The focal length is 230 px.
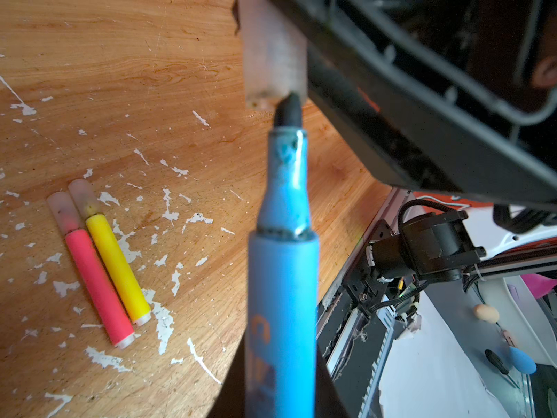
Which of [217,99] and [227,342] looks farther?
[217,99]

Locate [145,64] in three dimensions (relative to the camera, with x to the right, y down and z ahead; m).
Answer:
(-0.180, -0.183, 0.306)

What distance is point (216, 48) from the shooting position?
0.401 meters

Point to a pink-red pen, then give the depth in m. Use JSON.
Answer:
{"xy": [95, 278], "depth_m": 0.191}

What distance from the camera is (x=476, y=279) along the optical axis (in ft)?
2.053

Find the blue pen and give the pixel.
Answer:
(281, 289)

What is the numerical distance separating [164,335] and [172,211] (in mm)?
115

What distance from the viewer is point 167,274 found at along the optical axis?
9.19 inches

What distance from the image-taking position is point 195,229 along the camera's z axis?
26.5 centimetres

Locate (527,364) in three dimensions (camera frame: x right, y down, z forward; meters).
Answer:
(0.576, 0.337, 0.571)

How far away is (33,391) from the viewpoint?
0.528ft

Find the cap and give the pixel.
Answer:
(273, 54)

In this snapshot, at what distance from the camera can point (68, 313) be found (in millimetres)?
184

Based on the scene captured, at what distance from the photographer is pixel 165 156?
0.905ft

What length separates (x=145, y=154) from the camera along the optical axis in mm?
263

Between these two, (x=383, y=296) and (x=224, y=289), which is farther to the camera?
(x=383, y=296)

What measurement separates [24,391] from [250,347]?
218mm

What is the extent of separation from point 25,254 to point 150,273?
91 millimetres

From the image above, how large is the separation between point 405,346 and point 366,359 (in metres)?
0.101

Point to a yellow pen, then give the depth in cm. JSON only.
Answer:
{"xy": [117, 264], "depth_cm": 20.3}

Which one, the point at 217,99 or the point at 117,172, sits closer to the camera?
the point at 117,172
